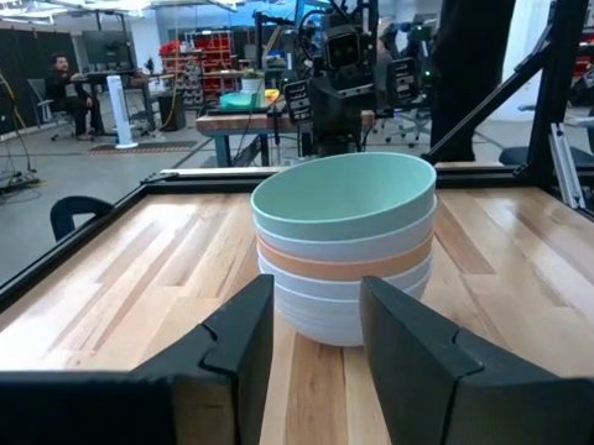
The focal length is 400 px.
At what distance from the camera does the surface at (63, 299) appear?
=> 442mm
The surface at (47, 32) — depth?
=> 4447mm
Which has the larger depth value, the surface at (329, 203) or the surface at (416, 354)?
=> the surface at (329, 203)
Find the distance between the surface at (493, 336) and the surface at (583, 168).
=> 530mm
